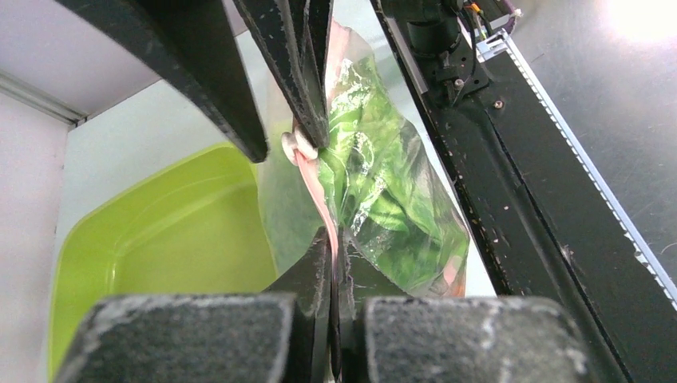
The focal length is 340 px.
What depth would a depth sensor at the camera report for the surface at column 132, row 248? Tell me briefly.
I'd estimate 557 mm.
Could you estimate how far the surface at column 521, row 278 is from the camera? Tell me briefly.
Depth: 348 mm.
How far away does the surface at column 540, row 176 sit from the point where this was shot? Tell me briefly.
It's 370 mm away.
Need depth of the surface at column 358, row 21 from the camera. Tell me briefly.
About 553 mm.
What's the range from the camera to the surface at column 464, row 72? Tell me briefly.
Close to 435 mm.
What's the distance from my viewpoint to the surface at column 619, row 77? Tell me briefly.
376 mm.
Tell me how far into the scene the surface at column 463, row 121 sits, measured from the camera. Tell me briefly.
425 mm or so.
